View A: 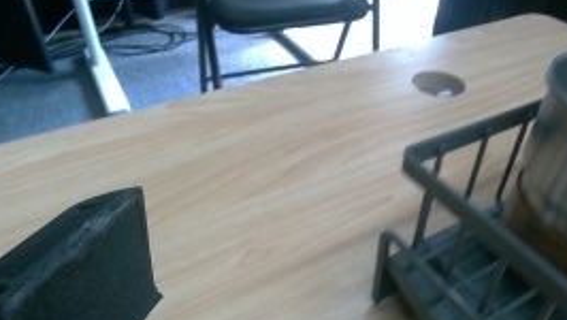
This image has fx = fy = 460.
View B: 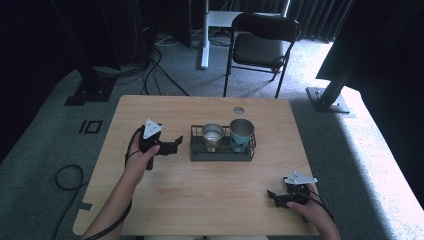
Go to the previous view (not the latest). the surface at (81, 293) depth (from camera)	0.07m
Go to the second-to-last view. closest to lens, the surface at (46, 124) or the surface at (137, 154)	the surface at (137, 154)
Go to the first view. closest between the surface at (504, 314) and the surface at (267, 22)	the surface at (504, 314)
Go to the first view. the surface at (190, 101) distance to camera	0.41m
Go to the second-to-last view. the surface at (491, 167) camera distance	0.33m
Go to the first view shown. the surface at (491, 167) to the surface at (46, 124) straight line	1.48m
